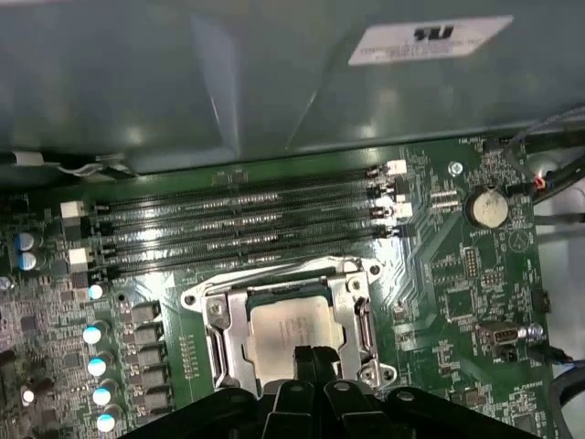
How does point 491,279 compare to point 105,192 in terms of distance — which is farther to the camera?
point 491,279

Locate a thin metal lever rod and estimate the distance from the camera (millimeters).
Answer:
(275, 272), 180 millimeters

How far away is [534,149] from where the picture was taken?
0.215 meters

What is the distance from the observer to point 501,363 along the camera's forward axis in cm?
19.8

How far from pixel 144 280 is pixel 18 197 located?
69 millimetres

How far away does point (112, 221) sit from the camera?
6.67 inches

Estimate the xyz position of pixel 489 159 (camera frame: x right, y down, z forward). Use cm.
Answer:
(10.8, -3.5, 19.6)

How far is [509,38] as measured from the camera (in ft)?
0.265

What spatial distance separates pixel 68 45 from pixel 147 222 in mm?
115

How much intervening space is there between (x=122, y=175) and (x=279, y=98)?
10.5cm

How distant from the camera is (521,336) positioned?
0.611ft

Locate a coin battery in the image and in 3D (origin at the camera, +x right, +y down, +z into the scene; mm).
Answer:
(485, 206), at (103, -9, 189)

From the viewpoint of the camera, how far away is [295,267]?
7.10 inches

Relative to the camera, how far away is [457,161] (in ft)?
0.635

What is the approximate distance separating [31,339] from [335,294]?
14.5 centimetres

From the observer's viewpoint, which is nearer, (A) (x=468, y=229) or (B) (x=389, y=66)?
(B) (x=389, y=66)

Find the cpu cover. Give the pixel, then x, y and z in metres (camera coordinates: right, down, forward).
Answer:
(352, 315), at (0.031, 0.046, 0.180)

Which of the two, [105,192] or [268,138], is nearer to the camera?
[268,138]

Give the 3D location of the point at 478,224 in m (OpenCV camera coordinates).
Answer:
(0.099, 0.000, 0.190)

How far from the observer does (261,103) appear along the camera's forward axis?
10.3 cm
